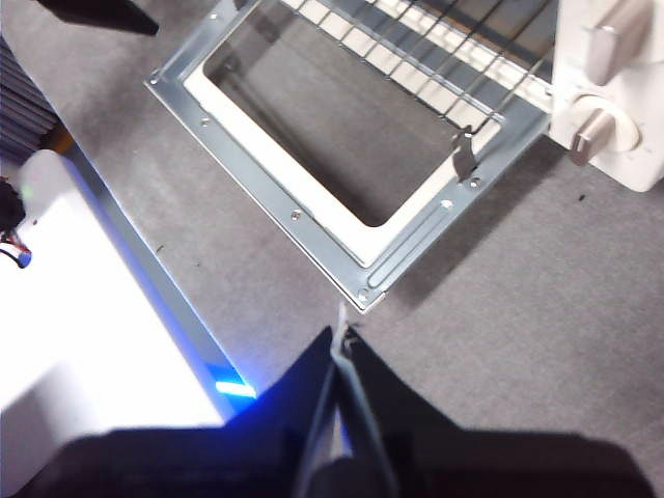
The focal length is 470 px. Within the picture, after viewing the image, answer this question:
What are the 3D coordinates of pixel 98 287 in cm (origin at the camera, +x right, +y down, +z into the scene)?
(-22.1, 3.7, 42.9)

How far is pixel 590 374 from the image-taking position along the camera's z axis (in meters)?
0.276

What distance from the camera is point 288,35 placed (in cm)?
42.1

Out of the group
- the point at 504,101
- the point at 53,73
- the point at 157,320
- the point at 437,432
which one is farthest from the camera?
the point at 53,73

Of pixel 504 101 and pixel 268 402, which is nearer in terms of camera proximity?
pixel 268 402

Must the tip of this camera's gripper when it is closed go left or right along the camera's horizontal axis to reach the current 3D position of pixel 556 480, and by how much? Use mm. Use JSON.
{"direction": "right", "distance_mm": 24}

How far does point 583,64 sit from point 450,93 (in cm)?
13.3

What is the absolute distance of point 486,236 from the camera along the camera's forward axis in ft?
1.041

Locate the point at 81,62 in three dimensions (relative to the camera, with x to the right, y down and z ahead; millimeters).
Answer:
(-281, -201, 510)

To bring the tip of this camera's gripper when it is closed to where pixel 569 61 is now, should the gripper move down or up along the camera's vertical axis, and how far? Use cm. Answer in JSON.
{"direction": "up", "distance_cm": 11.1}

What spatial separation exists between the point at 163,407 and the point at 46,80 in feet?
1.297

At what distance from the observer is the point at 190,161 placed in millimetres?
422

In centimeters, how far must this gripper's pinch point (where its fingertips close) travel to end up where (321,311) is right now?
21.1

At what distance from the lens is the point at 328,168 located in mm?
372

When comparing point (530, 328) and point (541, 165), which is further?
point (541, 165)

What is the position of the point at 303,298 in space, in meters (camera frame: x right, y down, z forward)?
(-0.028, 0.038, 0.351)

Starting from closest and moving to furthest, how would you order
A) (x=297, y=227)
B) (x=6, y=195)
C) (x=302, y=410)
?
(x=302, y=410), (x=297, y=227), (x=6, y=195)

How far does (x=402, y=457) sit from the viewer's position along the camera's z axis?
2.50 inches

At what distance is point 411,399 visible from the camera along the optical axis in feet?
0.292

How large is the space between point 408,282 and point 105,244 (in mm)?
291

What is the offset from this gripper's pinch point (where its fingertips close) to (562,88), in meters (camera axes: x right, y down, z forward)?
(0.113, -0.107, 0.105)

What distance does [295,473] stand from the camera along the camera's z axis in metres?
0.067

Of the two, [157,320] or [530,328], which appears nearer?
[530,328]

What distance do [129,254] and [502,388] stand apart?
33.6 cm

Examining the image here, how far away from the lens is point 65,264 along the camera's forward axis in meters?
0.451

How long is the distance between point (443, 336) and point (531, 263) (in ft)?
0.244
